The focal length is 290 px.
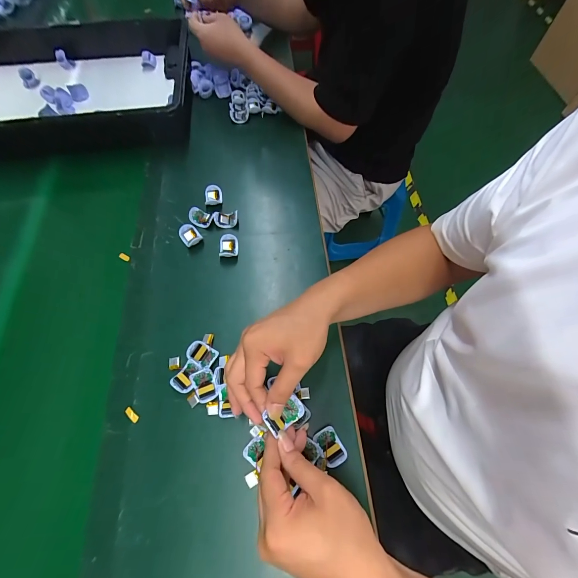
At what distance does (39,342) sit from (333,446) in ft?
1.878

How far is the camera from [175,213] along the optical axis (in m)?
0.543

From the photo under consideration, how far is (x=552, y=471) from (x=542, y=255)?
0.147 meters

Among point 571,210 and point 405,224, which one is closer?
point 571,210

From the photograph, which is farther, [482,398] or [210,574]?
[210,574]

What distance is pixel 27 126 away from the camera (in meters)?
0.556

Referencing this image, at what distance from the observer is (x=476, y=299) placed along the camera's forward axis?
0.882 ft

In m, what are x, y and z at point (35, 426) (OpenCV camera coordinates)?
(-0.451, 0.245, 0.524)

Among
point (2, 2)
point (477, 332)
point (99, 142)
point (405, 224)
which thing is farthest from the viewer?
point (405, 224)

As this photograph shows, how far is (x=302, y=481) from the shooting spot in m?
0.261

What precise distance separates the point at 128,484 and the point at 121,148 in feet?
2.030

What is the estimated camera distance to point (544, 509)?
7.61 inches

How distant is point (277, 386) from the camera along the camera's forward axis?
0.296 meters

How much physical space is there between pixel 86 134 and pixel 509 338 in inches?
29.53

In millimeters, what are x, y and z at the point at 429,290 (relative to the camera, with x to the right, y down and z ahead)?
(191, 2, 400)

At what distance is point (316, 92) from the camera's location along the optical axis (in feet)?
1.956

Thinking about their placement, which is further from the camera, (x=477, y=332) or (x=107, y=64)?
(x=107, y=64)

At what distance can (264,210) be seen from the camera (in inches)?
22.10

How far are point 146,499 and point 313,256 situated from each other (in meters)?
0.406

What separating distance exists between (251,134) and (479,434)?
65.3 cm

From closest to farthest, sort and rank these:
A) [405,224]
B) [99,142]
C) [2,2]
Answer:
[99,142] < [2,2] < [405,224]

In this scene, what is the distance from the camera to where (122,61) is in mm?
745

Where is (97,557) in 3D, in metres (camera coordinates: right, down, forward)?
(-0.215, 0.301, 0.330)
